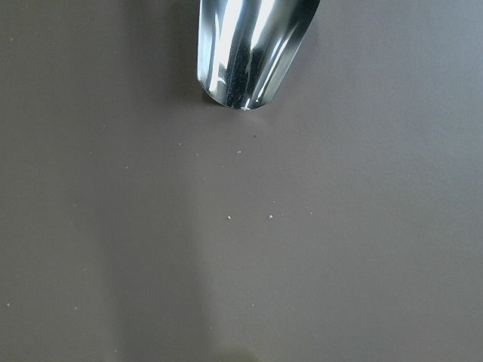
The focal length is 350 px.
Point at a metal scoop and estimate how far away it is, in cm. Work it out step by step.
Location: (249, 53)
Endpoints: (197, 55), (295, 55)
Span in the image = 295 - 197 = 98 px
Real span ~ 8.4 cm
Distance = focal length * real span / span in the image = 350 * 8.4 / 98 = 30.0 cm
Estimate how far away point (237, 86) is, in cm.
30.7
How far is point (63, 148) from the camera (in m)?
0.325
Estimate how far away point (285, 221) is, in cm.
32.8
